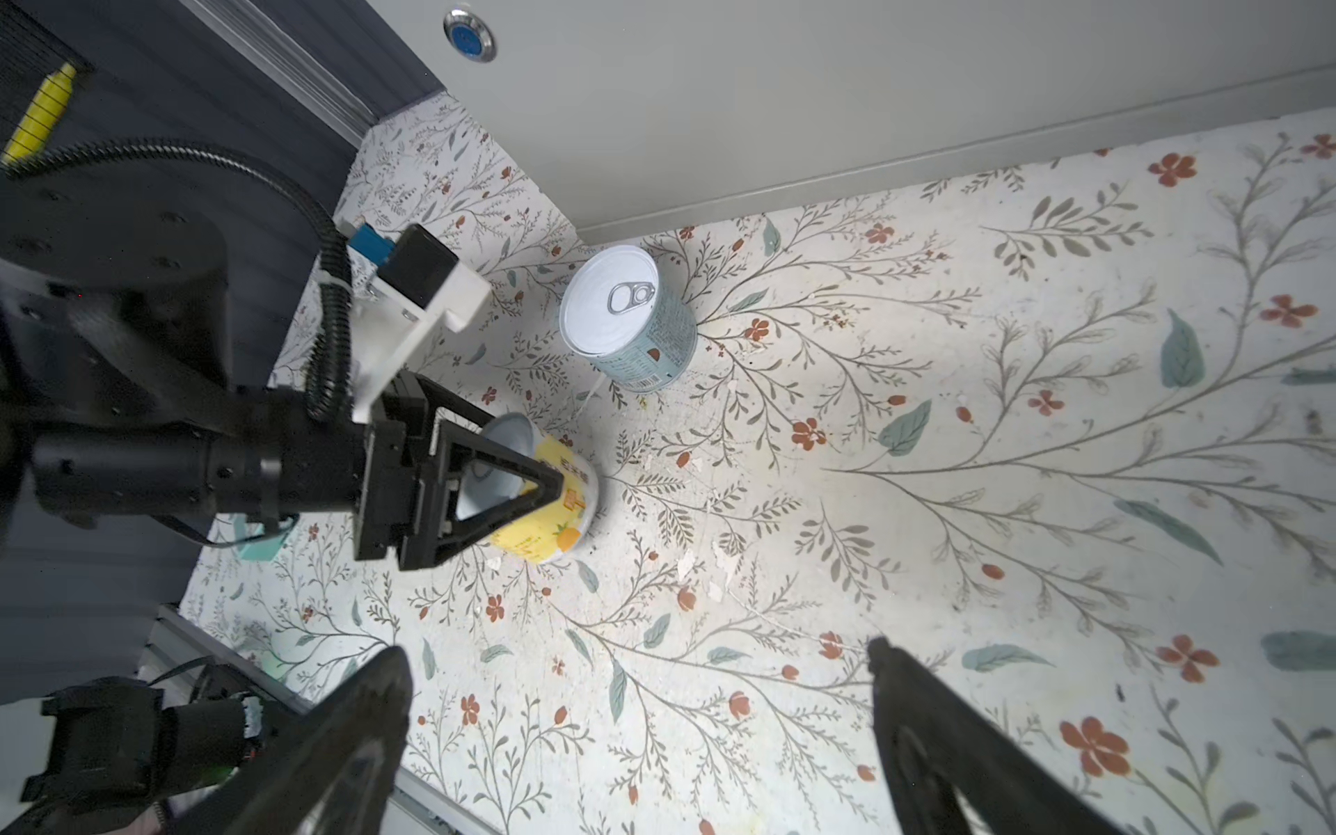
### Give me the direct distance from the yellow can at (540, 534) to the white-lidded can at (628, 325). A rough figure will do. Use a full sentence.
The segment joining the yellow can at (540, 534) and the white-lidded can at (628, 325) has a length of 129mm.

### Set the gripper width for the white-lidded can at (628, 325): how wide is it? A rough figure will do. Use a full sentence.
Measured across, the white-lidded can at (628, 325) comes to 67mm.

